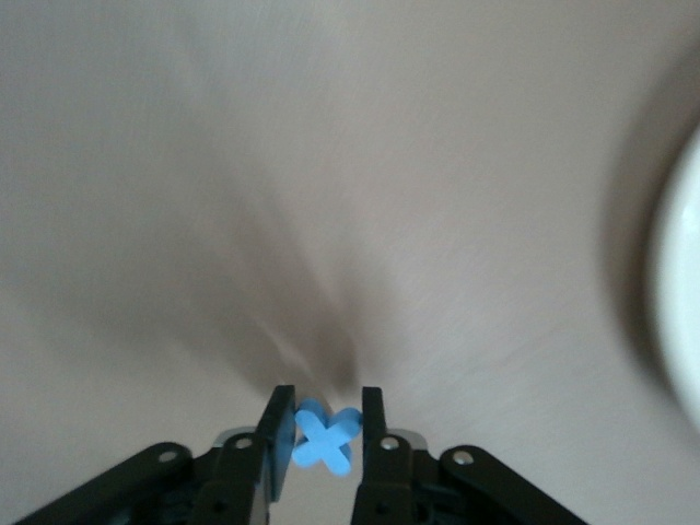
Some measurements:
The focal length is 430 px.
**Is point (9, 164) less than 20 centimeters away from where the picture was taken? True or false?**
True.

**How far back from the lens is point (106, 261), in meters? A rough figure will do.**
~0.16 meters.

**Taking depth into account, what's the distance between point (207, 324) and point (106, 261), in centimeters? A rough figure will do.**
~4 centimeters.

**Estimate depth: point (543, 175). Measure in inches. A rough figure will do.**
~7 inches.

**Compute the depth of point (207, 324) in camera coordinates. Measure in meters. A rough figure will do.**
~0.17 meters.

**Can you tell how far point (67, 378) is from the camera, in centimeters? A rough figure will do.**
~17 centimeters.

